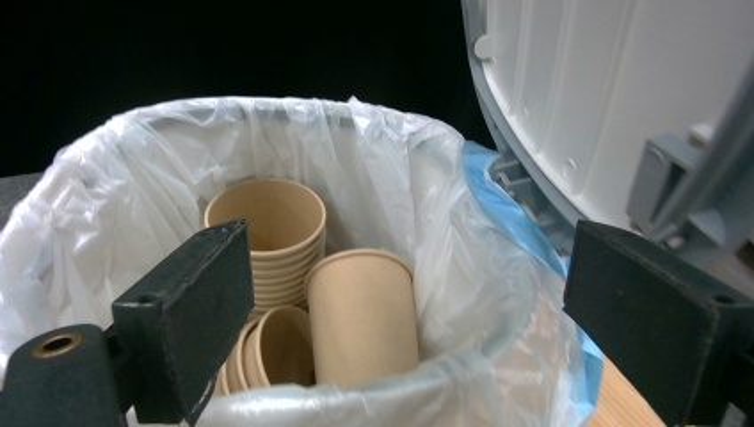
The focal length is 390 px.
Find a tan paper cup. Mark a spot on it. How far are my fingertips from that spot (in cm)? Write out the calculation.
Where the fingertips would meet: pixel (406, 235), depth ≈ 11.2 cm
Tan paper cup: pixel (360, 289), depth ≈ 22.0 cm
Forward = object depth - fingertip depth = 22.0 - 11.2 = 10.8 cm
Right of the fingertips ≈ -1.8 cm
Down from the fingertips ≈ 3.7 cm
Straight-line distance = √(forward² + right² + down²) = √(10.8² + (-1.8)² + 3.7²) = 11.6 cm
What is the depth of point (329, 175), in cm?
26.0
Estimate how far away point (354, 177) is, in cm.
25.5
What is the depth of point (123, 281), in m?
0.210
